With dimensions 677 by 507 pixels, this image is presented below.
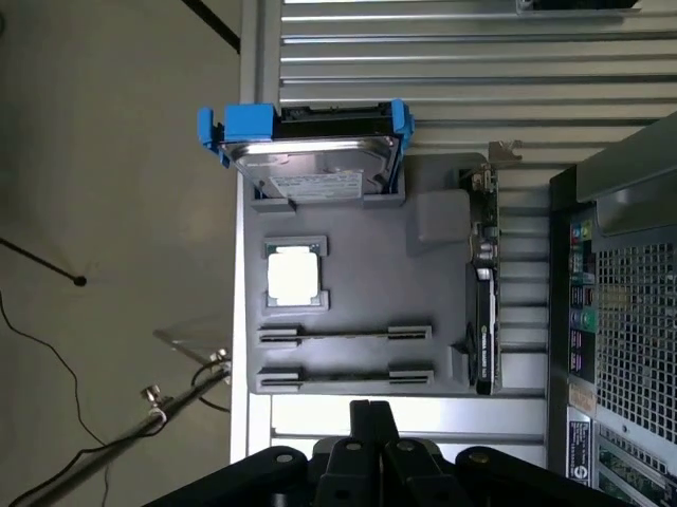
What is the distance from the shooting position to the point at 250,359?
36.6 centimetres

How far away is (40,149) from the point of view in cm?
133.2

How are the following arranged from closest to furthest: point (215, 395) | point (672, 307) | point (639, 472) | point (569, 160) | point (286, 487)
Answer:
1. point (286, 487)
2. point (672, 307)
3. point (639, 472)
4. point (569, 160)
5. point (215, 395)

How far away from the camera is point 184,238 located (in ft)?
4.186

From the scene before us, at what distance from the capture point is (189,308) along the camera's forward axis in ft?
4.119

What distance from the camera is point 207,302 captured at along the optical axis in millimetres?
1254

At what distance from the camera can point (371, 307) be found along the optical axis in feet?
1.188

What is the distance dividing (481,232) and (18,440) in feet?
5.109

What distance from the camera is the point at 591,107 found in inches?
14.55

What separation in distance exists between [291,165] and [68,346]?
1335 mm

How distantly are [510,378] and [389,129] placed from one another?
0.833 ft

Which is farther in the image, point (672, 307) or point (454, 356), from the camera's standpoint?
point (454, 356)

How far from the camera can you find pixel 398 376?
0.342 m

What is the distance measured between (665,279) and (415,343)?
182 millimetres

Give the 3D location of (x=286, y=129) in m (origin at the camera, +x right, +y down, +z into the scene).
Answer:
(-0.028, -0.070, 0.224)

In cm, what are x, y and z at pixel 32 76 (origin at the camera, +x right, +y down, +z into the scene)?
(-100.7, -60.1, 135.8)

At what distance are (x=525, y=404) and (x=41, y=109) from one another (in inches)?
63.79

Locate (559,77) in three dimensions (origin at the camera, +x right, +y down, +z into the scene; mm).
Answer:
(200, -164, 373)

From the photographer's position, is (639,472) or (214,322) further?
(214,322)

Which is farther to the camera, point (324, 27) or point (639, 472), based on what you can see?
point (324, 27)

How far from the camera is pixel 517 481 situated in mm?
91

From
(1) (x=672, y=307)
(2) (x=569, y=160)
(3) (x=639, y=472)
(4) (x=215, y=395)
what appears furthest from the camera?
(4) (x=215, y=395)

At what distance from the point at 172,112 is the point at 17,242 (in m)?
0.645
